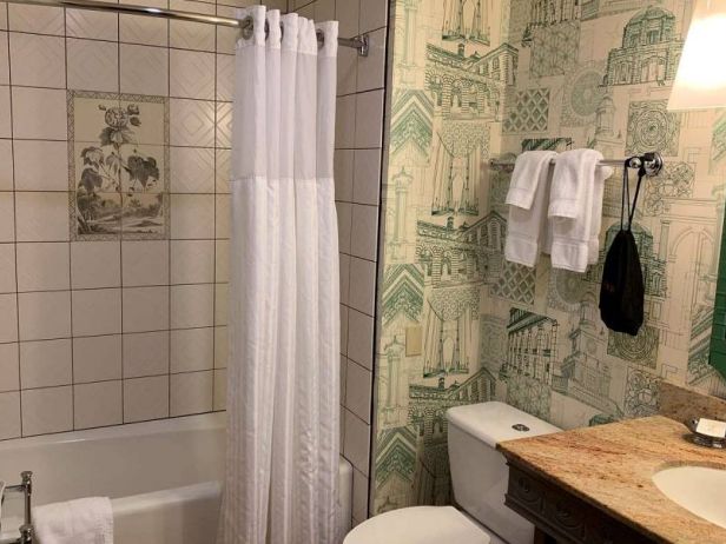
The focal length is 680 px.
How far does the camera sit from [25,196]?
8.29ft

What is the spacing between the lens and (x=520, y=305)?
7.75ft

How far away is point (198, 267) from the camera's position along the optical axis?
9.44ft

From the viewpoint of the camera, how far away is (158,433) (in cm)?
280

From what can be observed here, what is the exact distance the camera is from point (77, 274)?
8.73 ft

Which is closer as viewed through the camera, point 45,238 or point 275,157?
point 275,157

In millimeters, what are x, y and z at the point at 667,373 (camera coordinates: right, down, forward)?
(832, 279, 1916)

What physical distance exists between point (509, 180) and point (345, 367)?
0.87 metres

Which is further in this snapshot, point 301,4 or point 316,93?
point 301,4

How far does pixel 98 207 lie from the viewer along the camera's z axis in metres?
2.65

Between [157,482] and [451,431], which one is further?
[157,482]

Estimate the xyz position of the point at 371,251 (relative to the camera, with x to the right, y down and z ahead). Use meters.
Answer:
(0.03, -0.07, 2.29)

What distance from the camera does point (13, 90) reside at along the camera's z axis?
247 centimetres

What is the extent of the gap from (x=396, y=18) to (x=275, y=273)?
892 millimetres

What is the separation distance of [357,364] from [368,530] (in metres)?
0.56

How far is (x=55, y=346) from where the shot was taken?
8.72 feet

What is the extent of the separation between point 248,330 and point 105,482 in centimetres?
115

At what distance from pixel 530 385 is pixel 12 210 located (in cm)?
199

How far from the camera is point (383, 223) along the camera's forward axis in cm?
224

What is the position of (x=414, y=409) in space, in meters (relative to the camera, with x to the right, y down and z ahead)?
(0.18, 0.48, 2.38)

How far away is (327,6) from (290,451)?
5.23 ft
